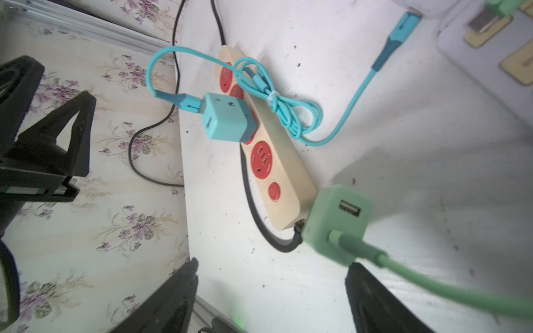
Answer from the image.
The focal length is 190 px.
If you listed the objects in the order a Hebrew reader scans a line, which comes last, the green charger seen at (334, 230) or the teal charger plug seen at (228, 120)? the teal charger plug
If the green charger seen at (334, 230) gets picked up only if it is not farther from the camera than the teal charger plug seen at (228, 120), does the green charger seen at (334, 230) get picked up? yes
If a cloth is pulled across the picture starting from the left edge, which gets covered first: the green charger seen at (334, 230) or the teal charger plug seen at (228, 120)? the teal charger plug
